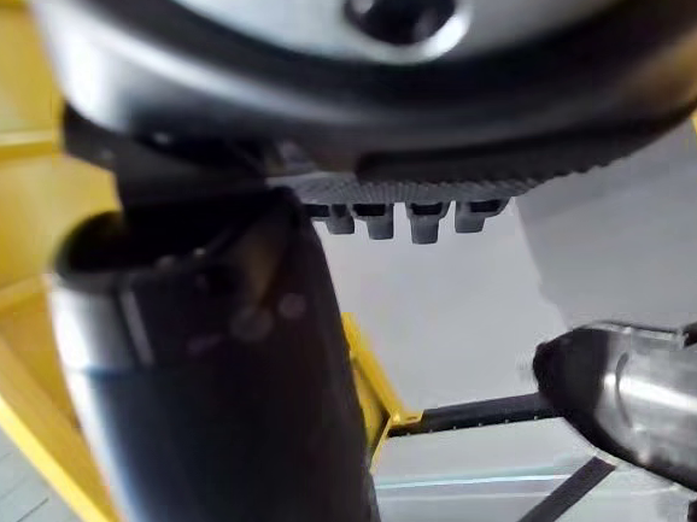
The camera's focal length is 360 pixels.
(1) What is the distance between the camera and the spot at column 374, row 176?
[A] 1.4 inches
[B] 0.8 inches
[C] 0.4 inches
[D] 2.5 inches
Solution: D
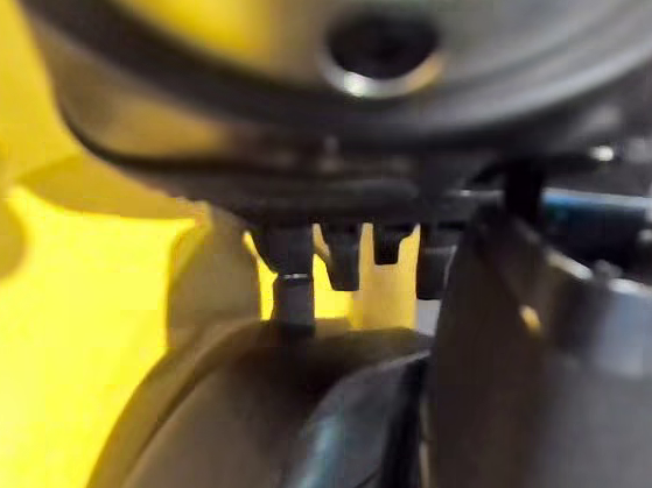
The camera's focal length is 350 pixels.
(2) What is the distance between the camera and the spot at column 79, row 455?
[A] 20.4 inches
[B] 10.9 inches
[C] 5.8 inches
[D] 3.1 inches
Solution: D
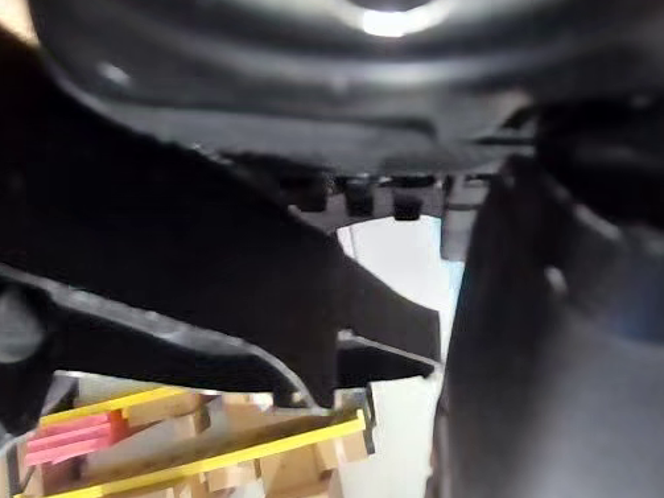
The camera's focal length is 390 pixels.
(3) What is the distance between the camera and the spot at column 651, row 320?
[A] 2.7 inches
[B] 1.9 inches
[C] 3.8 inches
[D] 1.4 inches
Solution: D
